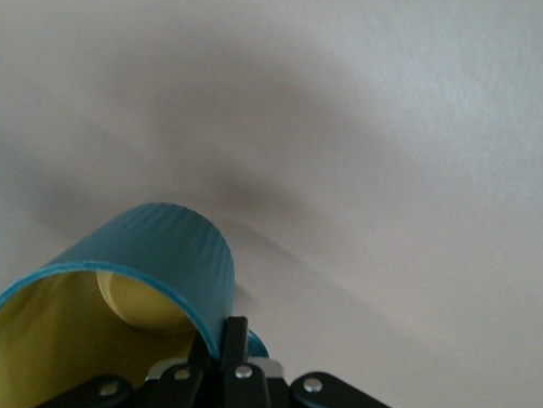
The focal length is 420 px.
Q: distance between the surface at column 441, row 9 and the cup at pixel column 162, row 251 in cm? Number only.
16.7
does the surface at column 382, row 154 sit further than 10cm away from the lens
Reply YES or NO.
YES.
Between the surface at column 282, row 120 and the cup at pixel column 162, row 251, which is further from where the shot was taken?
surface at column 282, row 120
